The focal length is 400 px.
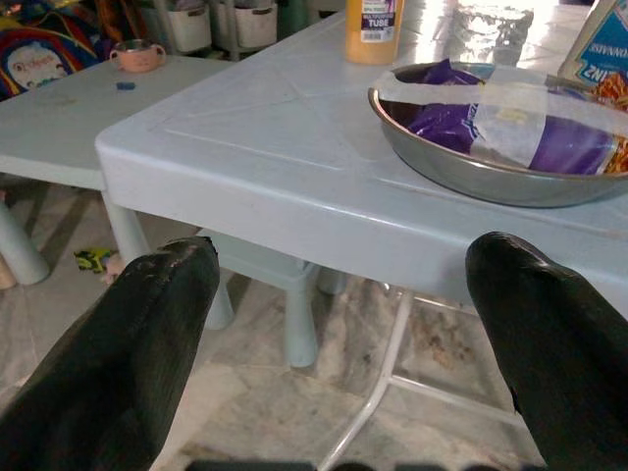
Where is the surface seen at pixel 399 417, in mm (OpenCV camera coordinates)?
(167, 383, 831)

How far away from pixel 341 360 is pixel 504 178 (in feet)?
2.64

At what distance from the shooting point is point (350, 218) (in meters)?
0.20

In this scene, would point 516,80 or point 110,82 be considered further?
point 110,82

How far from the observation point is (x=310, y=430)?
81.1 cm

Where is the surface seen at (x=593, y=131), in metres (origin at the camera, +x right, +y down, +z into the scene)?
(0.145, -0.053, 0.213)

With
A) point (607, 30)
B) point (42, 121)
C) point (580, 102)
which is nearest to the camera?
point (580, 102)

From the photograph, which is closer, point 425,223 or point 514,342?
point 514,342

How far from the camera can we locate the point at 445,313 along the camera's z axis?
1.05 meters

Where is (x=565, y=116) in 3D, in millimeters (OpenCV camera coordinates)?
(135, -64, 220)

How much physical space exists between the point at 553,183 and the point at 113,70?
1.29 m

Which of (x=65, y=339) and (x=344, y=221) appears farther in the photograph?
(x=344, y=221)

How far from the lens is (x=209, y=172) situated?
0.23m

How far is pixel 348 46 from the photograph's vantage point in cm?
40.2

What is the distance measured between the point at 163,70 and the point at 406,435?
1149mm

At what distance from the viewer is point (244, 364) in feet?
3.00

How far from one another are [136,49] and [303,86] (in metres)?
1.03

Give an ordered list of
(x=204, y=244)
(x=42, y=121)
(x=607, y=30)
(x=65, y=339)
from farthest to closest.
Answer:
(x=42, y=121) → (x=607, y=30) → (x=204, y=244) → (x=65, y=339)

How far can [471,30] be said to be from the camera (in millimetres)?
325

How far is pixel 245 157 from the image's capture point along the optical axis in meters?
0.24

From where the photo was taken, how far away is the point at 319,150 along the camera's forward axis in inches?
9.94

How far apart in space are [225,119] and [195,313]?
8.95 inches

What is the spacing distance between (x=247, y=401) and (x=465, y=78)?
785 mm
